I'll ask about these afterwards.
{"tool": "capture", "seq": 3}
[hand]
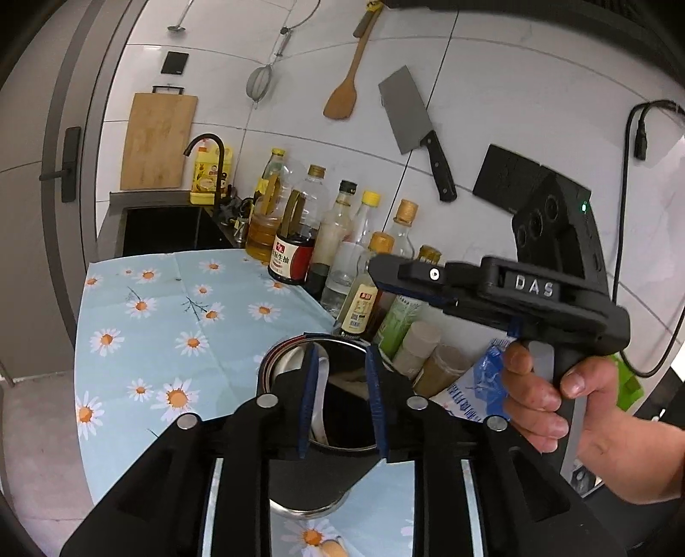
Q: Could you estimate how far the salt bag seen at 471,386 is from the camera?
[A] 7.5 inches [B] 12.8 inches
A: B
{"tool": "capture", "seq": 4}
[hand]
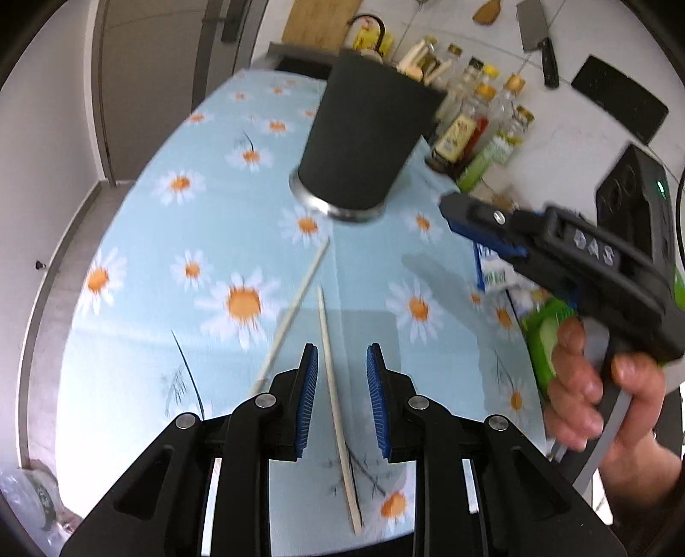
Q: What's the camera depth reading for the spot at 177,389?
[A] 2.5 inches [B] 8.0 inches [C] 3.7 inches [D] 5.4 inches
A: D
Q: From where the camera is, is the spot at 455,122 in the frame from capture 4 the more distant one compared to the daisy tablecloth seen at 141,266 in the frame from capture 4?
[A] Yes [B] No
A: A
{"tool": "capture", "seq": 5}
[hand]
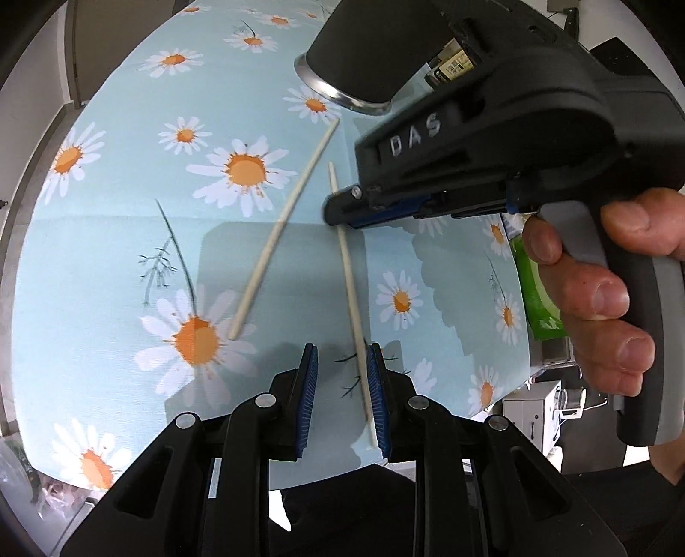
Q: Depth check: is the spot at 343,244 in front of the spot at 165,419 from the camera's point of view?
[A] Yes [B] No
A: B
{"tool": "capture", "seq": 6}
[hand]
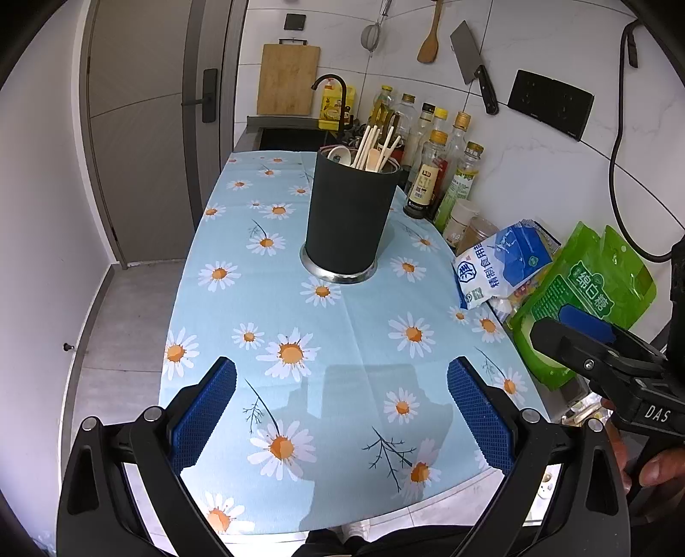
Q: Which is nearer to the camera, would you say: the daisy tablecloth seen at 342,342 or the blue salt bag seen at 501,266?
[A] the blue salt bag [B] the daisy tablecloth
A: B
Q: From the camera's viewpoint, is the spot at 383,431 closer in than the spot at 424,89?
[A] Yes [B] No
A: A
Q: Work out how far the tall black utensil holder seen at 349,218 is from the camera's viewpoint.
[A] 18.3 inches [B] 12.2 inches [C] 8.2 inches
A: B
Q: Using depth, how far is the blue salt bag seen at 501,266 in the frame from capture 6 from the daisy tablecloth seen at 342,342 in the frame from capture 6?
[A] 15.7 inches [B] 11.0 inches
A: B
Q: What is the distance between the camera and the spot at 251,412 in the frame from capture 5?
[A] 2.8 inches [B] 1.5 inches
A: A
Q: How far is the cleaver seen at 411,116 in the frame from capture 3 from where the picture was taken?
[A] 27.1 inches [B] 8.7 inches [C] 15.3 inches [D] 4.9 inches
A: C
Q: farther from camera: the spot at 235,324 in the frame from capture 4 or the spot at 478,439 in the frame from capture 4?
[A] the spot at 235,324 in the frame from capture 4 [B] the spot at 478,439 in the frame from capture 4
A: A
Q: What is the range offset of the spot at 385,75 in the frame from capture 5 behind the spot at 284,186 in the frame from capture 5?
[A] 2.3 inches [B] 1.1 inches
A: B
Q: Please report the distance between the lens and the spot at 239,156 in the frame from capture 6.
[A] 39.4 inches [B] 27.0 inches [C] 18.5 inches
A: B
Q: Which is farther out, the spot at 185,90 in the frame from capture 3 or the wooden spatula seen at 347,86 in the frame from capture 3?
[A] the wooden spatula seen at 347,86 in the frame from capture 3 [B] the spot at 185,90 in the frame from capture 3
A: B
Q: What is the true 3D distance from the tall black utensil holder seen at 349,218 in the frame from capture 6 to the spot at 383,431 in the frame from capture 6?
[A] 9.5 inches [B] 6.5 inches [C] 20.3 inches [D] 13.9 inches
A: A
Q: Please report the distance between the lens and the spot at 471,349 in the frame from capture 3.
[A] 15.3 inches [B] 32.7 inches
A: A
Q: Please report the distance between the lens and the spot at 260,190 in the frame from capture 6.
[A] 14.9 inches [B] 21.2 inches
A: B
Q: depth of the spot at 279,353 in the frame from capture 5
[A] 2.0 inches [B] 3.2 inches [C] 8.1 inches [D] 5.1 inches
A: D
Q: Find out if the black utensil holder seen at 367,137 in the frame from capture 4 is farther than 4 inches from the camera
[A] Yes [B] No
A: A
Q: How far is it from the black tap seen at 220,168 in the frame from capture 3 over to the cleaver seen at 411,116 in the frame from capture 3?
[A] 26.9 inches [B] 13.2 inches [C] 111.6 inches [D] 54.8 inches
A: A
